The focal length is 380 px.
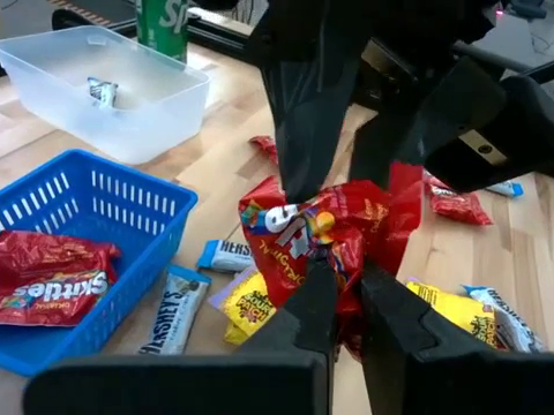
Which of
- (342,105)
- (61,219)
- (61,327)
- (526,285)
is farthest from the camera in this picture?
(526,285)

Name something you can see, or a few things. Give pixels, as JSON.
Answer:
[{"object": "blue plastic mesh basket", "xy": [111, 201]}]

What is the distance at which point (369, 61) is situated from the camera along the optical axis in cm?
15.3

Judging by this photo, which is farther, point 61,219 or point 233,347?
point 61,219

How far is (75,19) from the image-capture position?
573 mm

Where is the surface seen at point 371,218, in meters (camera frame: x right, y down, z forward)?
(0.026, 0.003, 0.103)

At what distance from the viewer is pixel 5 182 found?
1.137 ft

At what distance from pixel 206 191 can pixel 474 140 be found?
0.269m

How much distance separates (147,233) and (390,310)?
27.9 cm

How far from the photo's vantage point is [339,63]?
116 mm

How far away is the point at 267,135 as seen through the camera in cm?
47.8

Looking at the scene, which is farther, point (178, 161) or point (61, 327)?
point (178, 161)

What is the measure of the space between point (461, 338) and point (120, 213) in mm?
304

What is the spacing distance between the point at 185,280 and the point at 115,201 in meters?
0.092

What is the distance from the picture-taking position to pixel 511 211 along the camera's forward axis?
1.450ft

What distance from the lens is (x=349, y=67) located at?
0.117 meters

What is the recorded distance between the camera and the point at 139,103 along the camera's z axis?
1.564 feet

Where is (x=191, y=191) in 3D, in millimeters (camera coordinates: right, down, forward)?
(-64, -12, 288)
